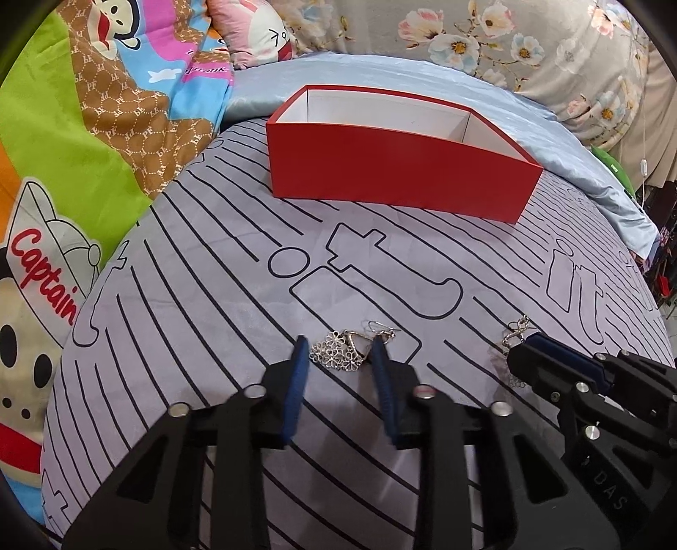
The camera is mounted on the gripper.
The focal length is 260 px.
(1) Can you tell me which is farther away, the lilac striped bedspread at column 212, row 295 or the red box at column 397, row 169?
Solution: the red box
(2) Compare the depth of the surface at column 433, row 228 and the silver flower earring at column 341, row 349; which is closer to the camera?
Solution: the silver flower earring at column 341, row 349
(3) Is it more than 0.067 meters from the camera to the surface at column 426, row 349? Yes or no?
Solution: yes
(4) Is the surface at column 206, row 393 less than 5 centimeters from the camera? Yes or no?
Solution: no
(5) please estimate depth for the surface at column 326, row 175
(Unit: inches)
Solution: 7.4 inches
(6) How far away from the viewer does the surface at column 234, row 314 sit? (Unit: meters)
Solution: 0.135 meters
